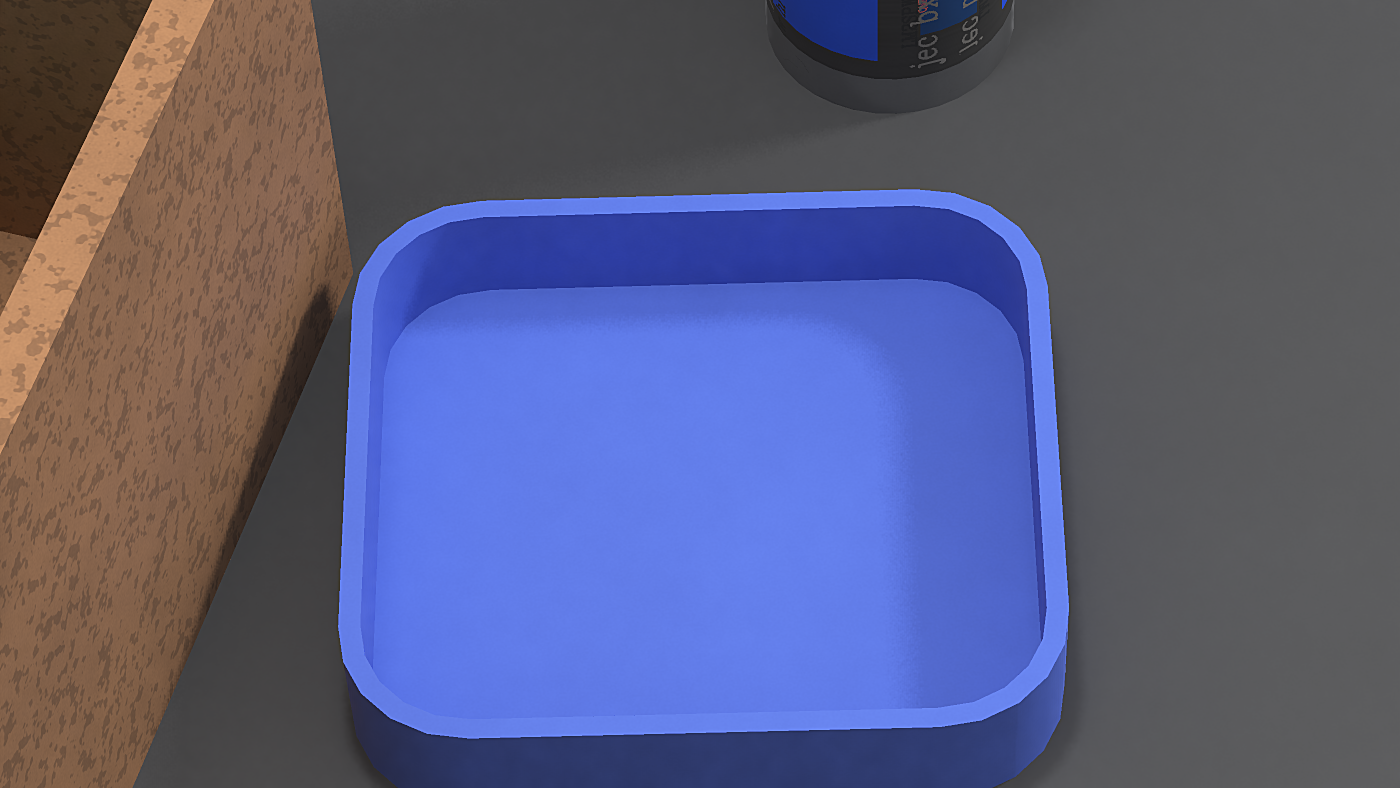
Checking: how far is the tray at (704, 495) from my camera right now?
118.7 cm
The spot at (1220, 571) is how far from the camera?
117.2 cm
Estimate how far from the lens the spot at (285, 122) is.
114.7 cm
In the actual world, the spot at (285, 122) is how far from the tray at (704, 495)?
14.7 cm
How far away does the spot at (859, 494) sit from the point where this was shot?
118.6 cm
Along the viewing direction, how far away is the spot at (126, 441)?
108.0 cm
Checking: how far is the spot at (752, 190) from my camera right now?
124.9 cm
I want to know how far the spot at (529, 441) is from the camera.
119.9 cm
